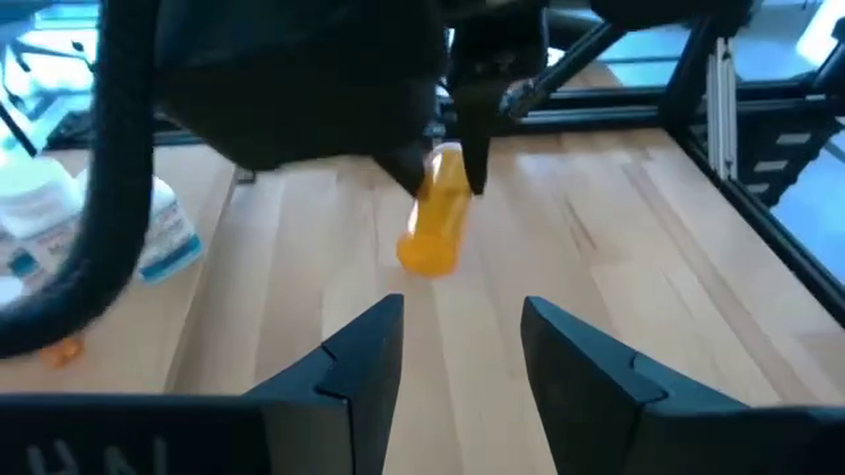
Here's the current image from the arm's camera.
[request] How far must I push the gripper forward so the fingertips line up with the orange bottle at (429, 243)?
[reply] Looks like 65 millimetres.
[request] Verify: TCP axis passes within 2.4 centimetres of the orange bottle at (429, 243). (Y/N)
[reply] Y
